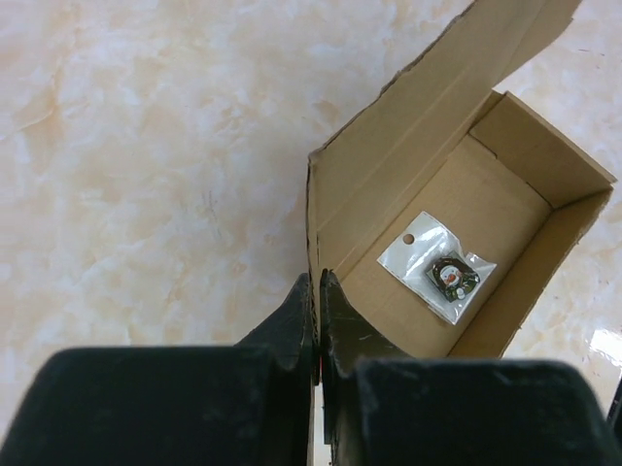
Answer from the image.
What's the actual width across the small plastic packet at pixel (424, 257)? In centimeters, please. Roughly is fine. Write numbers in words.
Six centimetres
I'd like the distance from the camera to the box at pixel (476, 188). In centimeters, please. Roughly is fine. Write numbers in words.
Twenty-eight centimetres
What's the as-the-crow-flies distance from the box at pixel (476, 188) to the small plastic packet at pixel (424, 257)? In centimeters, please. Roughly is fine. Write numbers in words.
Seven centimetres
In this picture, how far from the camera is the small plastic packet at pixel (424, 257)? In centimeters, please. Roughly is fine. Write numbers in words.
Twenty-six centimetres
